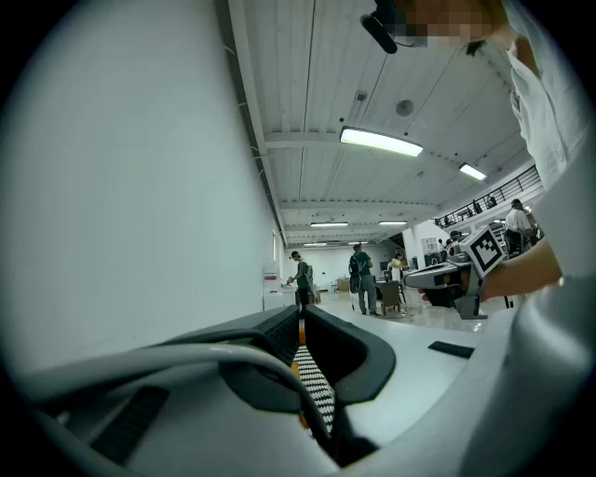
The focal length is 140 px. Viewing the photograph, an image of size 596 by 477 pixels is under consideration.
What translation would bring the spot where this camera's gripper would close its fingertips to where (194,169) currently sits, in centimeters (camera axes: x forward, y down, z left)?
(48.7, -41.8, 56.1)

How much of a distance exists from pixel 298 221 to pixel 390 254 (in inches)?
134.23

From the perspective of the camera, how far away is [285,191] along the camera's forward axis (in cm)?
291.7

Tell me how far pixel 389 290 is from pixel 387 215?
243.1 cm

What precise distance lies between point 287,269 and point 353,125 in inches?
159.18

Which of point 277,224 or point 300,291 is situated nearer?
point 300,291

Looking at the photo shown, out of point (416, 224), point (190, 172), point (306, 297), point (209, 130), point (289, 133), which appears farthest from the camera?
point (416, 224)

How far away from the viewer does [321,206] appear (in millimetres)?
3359

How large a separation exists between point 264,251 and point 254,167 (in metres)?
1.336

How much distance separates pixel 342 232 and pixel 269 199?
103.59 inches

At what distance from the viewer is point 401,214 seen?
13.134ft

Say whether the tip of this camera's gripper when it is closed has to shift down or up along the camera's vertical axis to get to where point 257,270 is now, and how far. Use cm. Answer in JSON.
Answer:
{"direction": "down", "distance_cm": 38.0}

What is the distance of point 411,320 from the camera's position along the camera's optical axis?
1999 millimetres

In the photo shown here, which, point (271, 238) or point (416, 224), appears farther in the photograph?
point (416, 224)

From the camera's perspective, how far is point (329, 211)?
3.762m

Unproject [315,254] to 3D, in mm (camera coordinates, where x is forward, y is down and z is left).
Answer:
(4586, 554, -533)

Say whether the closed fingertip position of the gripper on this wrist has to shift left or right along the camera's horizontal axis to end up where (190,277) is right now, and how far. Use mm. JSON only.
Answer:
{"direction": "left", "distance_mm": 528}

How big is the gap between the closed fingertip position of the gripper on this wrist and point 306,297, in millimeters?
3264

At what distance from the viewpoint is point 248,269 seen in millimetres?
1434

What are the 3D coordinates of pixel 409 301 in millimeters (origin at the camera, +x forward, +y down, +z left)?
(3080, 1740, -3019)

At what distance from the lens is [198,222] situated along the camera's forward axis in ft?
2.180

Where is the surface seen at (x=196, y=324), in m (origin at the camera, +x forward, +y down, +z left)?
(0.538, 0.428, 0.504)

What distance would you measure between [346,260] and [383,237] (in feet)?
4.871

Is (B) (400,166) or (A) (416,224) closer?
(B) (400,166)

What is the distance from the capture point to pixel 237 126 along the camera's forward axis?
43.57 inches

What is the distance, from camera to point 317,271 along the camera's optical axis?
448.9 centimetres

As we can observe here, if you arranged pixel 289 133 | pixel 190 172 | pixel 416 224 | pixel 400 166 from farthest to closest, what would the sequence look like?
pixel 416 224 > pixel 400 166 > pixel 289 133 > pixel 190 172
